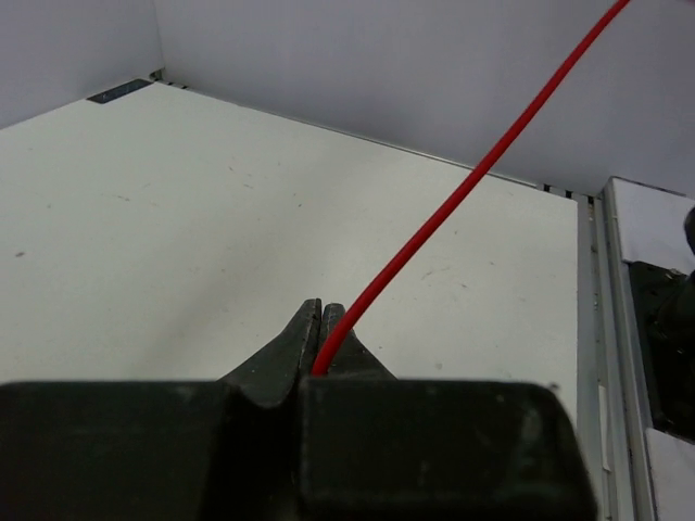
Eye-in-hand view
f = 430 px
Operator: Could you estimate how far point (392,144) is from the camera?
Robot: ~0.655 metres
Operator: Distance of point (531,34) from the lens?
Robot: ~0.521 metres
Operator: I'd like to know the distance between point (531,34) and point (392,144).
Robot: ~0.229 metres
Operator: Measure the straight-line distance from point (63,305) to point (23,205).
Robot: ~0.161 metres
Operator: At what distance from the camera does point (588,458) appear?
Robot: ~0.293 metres
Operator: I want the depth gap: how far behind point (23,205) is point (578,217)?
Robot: ~0.098 metres
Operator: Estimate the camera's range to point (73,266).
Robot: ~0.375 metres
